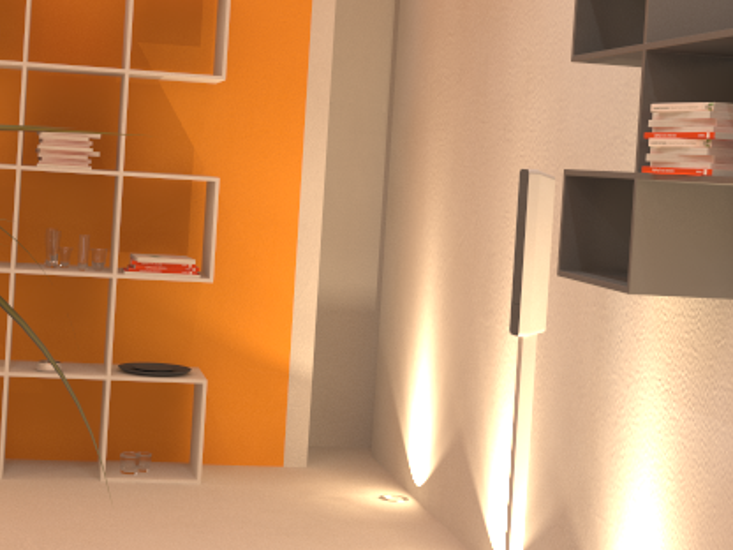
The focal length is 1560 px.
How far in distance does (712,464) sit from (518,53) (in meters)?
1.97

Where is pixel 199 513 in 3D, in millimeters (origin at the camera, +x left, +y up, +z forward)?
(606, -864, 5712)

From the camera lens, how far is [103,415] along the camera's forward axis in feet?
20.5

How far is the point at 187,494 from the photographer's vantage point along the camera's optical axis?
6.02 m

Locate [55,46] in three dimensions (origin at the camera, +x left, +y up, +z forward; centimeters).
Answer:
(128, 94, 636)

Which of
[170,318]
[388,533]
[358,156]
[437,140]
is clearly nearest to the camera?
[388,533]

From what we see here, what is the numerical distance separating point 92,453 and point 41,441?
0.22 meters

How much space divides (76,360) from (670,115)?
150 inches

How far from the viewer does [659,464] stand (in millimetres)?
3847

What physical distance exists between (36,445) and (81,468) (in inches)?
9.6

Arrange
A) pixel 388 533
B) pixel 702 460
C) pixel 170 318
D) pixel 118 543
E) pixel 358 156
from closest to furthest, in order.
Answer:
pixel 702 460 < pixel 118 543 < pixel 388 533 < pixel 170 318 < pixel 358 156

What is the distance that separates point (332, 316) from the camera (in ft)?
23.6

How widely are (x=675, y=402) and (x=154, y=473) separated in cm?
303

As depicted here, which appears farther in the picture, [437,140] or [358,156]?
[358,156]

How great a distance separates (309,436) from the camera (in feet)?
23.7

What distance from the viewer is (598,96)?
4.37 metres

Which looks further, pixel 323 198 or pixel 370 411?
pixel 370 411

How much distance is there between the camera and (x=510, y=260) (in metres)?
5.13

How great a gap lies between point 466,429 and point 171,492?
4.04 ft

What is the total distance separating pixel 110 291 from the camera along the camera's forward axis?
626cm

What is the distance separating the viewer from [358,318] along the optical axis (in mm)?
7216

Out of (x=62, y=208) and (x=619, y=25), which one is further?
(x=62, y=208)

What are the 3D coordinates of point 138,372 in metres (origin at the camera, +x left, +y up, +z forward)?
(0.90, -0.38, 6.16)
